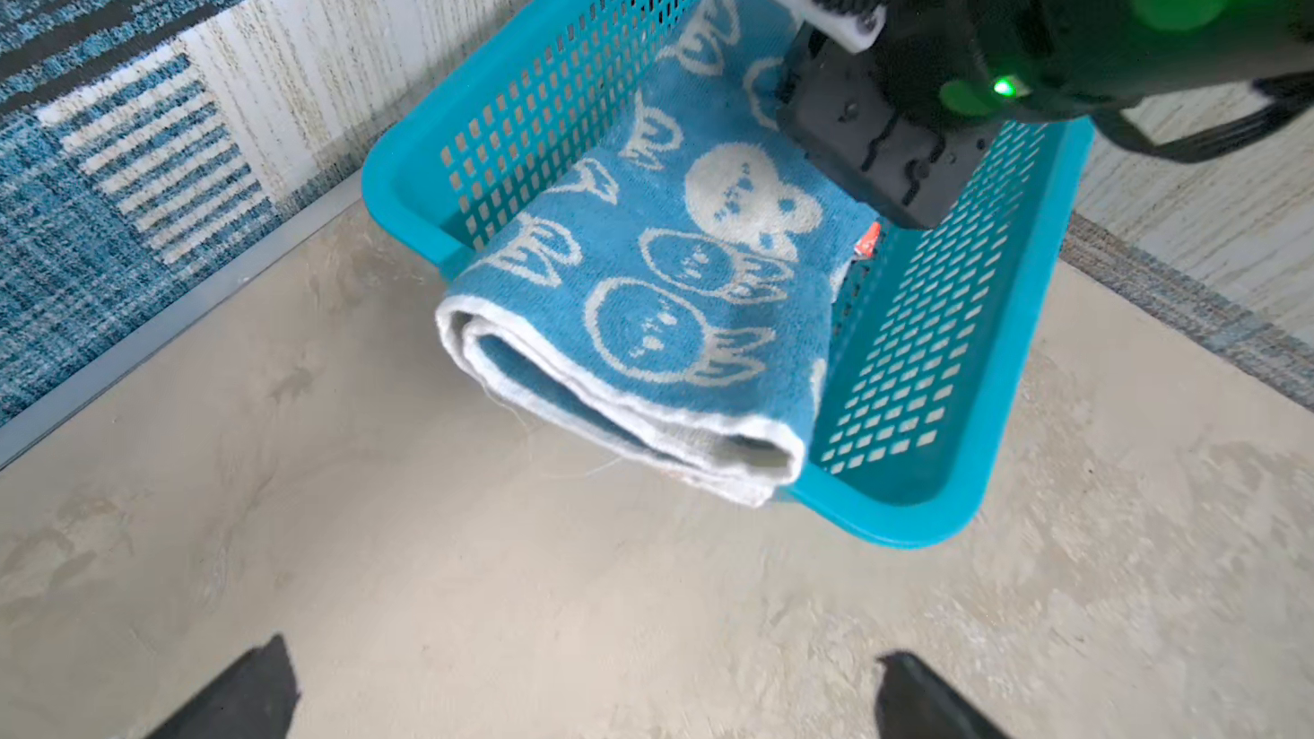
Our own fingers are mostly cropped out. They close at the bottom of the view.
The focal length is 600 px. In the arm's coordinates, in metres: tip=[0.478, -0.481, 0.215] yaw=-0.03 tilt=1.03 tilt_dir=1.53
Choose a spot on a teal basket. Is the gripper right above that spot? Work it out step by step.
Teal basket: pixel (940, 302)
Going straight down, the gripper lands at: (567, 728)
Error right in the image ≈ 0.178 m
Error up in the image ≈ 0.159 m
Image right, in the arm's axes = (cos(yaw), sin(yaw)) = (cos(-0.03), sin(-0.03)) = (1.000, -0.030)
Image up, in the arm's axes = (-sin(yaw), cos(yaw)) = (0.030, 1.000)
Move = error right × image right + error up × image up = 0.178 × (1.000, -0.030) + 0.159 × (0.030, 1.000) = (0.183, 0.154) m
Target = tip + move = (0.478, -0.481) + (0.183, 0.154) = (0.661, -0.327) m
Length of the move = √(0.183² + 0.154²) = 0.239 m
Lined up (within 0.02 m)? 0.239 ≥ 0.02, so no
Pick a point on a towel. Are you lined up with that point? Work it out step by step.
Towel: pixel (635, 313)
Going straight down, the gripper lands at: (567, 728)
Error right in the image ≈ 0.025 m
Error up in the image ≈ 0.126 m
Image right, in the arm's axes = (cos(yaw), sin(yaw)) = (cos(-0.03), sin(-0.03)) = (1.000, -0.030)
Image up, in the arm's axes = (-sin(yaw), cos(yaw)) = (0.030, 1.000)
Move = error right × image right + error up × image up = 0.025 × (1.000, -0.030) + 0.126 × (0.030, 1.000) = (0.029, 0.125) m
Target = tip + move = (0.478, -0.481) + (0.029, 0.125) = (0.507, -0.356) m
Length of the move = √(0.029² + 0.125²) = 0.128 m
Lined up (within 0.02 m)? 0.128 ≥ 0.02, so no
